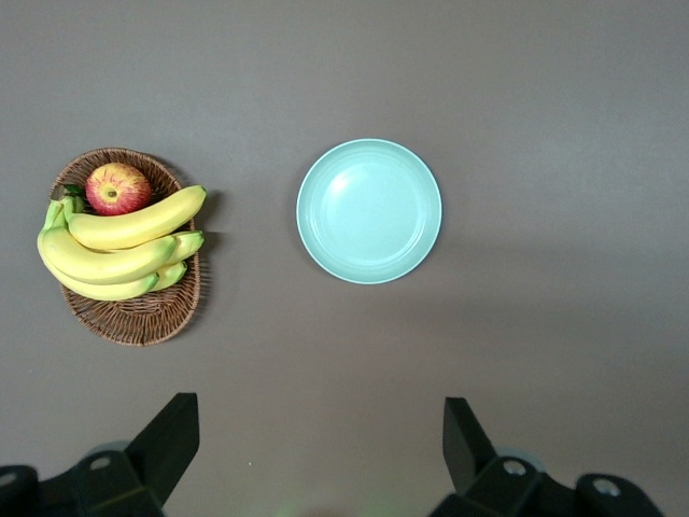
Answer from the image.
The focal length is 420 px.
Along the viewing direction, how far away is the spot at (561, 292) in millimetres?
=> roughly 610 mm
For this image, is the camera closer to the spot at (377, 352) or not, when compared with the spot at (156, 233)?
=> no
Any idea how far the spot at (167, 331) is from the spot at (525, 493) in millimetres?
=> roughly 595 mm
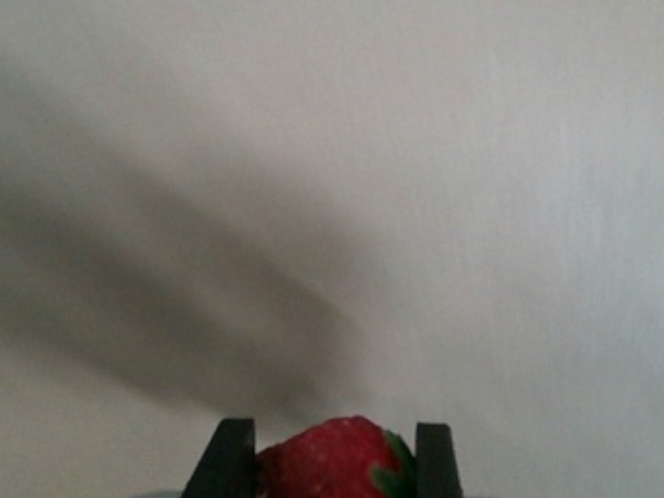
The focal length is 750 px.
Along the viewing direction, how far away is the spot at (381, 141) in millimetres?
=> roughly 169 mm
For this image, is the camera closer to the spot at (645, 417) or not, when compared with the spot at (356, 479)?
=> no
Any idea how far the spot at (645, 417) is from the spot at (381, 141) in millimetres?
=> roughly 104 mm
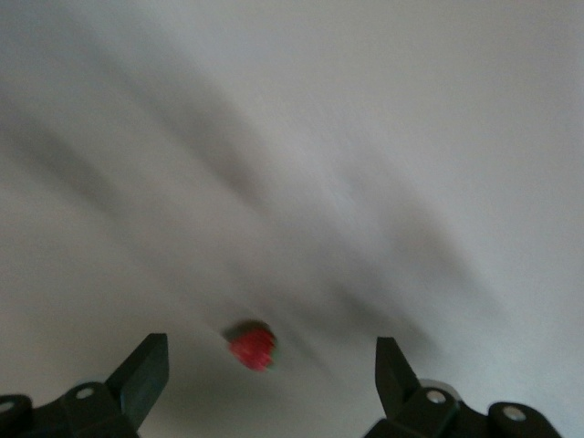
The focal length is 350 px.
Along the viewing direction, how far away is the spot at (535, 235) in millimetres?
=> roughly 299 mm
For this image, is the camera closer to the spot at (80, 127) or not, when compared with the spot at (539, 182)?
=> yes
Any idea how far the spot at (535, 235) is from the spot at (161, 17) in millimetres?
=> roughly 323 mm
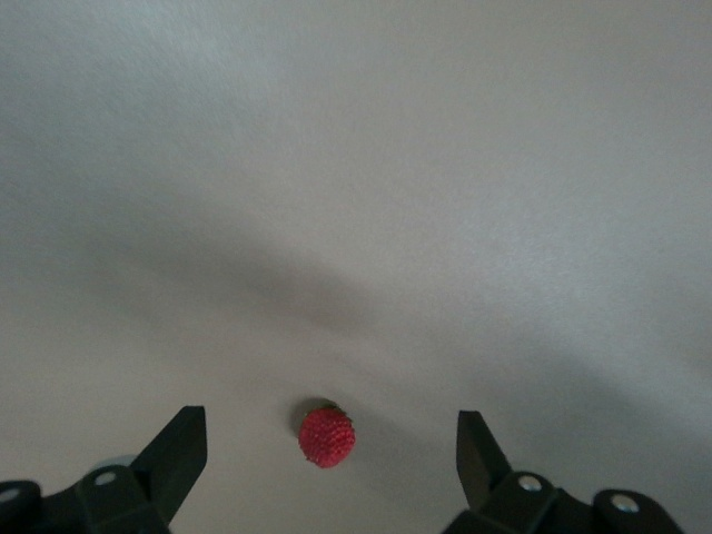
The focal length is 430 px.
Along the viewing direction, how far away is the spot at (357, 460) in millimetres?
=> roughly 255 mm
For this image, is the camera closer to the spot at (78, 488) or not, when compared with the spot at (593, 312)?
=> yes
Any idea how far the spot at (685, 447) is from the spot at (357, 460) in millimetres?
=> roughly 200 mm
